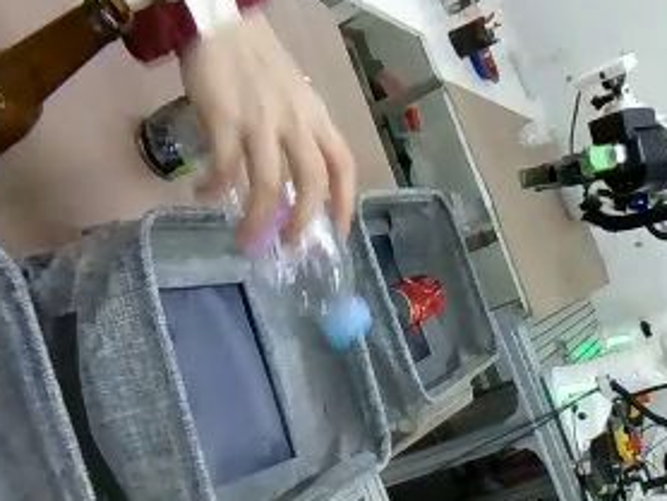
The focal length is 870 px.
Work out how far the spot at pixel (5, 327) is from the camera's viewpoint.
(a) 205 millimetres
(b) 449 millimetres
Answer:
b
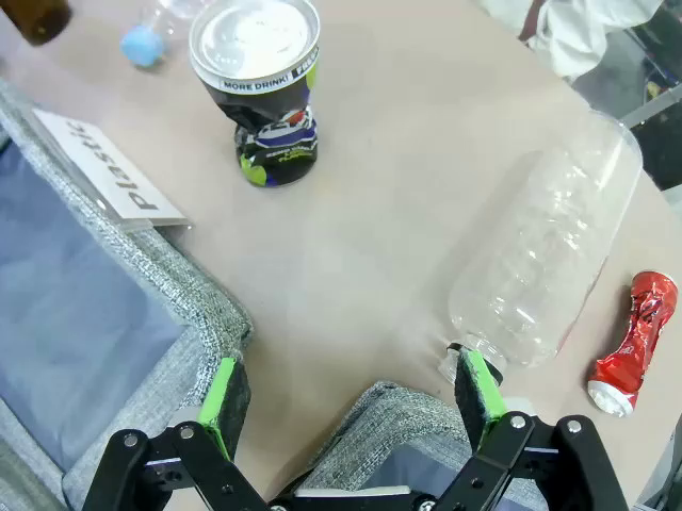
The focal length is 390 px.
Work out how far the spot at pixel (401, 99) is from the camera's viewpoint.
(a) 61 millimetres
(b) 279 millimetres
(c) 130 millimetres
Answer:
b
